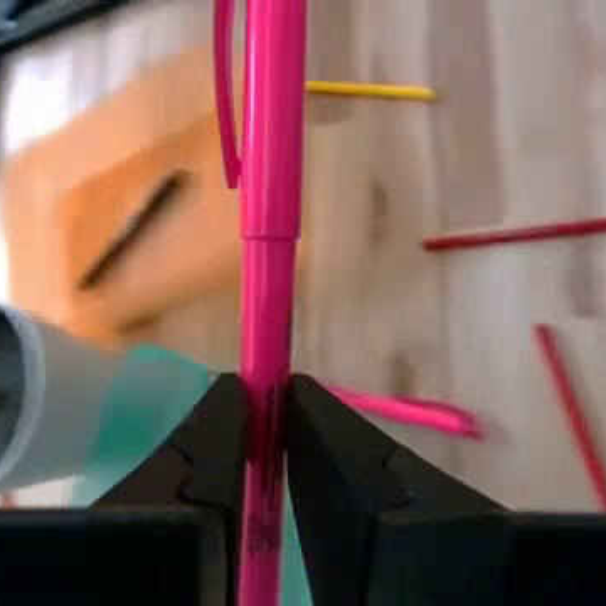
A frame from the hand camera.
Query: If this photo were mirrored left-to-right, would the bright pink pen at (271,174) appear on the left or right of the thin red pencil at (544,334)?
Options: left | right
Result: right
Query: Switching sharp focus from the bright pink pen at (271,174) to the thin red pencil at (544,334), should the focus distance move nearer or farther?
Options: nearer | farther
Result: farther
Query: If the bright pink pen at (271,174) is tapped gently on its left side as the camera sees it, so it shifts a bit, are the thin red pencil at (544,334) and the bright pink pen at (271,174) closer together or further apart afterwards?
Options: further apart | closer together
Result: closer together
